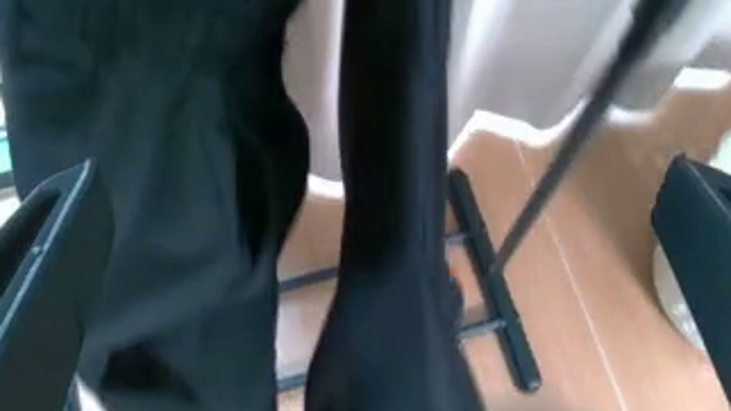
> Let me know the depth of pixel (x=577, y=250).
approx. 1336 mm
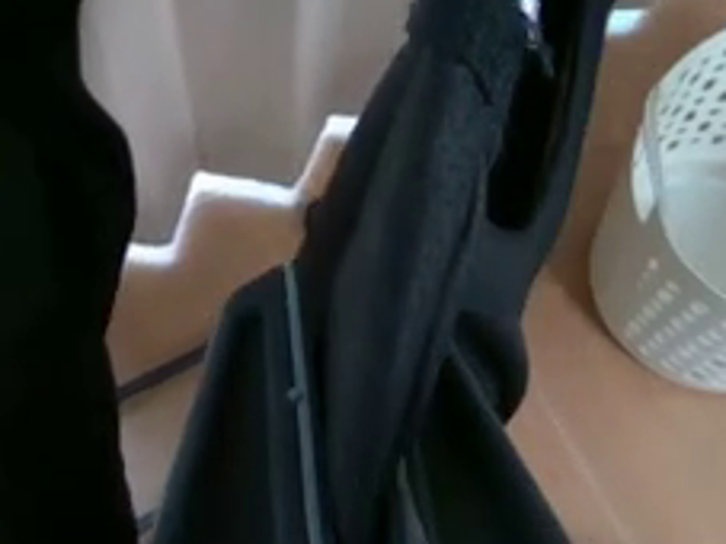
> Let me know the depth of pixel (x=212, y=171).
approx. 1395 mm
